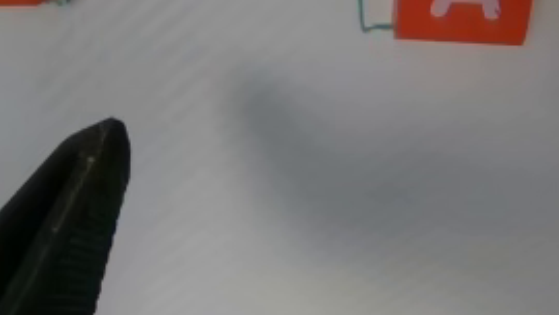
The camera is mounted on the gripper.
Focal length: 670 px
I want to know how far point (243, 164) is from the camera. Give it in centimetres.
Answer:
Estimated at 18.7 cm.
closer one? point (342, 154) / point (61, 233)
Answer:
That would be point (61, 233).
Which is at less depth: point (303, 75) or point (270, 268)?
Answer:
Pretty sure it's point (303, 75).
Where along the depth axis is point (541, 216), counting from the camera in centimetres?
Answer:
Around 18.6 cm.
Give me the depth of point (5, 19). Give it in centimetres.
Answer:
Roughly 17.4 cm from the viewpoint.
So how far is point (243, 164) from point (270, 268) in centimetres?
Answer:
My estimate is 3.6 cm.
